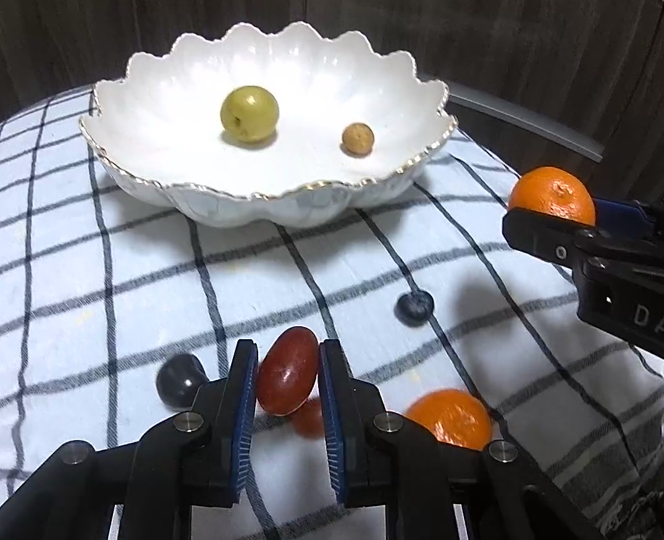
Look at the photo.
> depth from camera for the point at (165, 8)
roughly 58 centimetres
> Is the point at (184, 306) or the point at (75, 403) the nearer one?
the point at (75, 403)
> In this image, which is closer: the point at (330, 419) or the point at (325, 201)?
the point at (330, 419)
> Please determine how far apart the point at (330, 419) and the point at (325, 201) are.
roughly 13 centimetres
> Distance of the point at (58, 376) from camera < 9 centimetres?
nope
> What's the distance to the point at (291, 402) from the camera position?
roughly 11 centimetres
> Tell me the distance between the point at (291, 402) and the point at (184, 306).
roughly 12 centimetres
